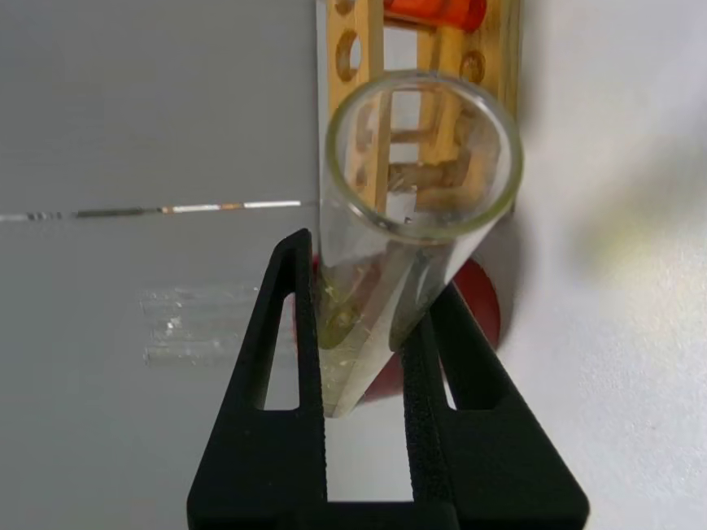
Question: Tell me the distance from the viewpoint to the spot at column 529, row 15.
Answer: 0.256 meters

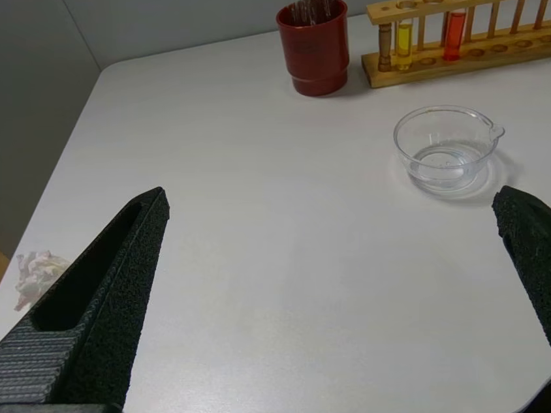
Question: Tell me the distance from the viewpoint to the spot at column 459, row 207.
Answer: 0.348 meters

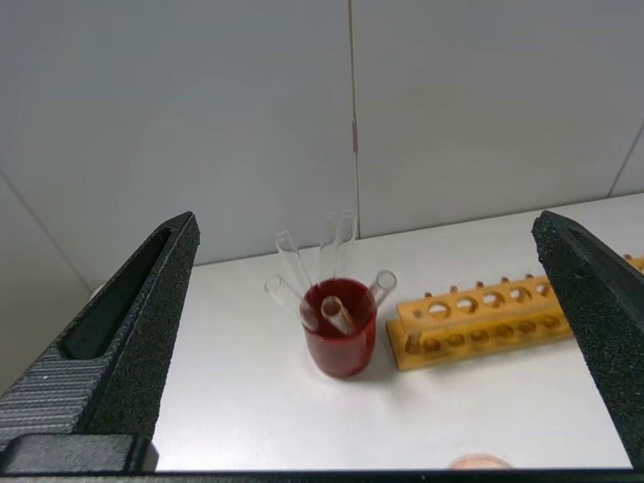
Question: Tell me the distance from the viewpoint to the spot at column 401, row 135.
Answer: 0.530 meters

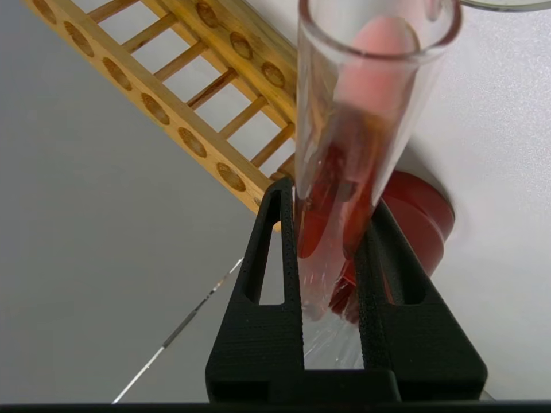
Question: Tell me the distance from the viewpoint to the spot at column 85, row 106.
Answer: 0.410 meters

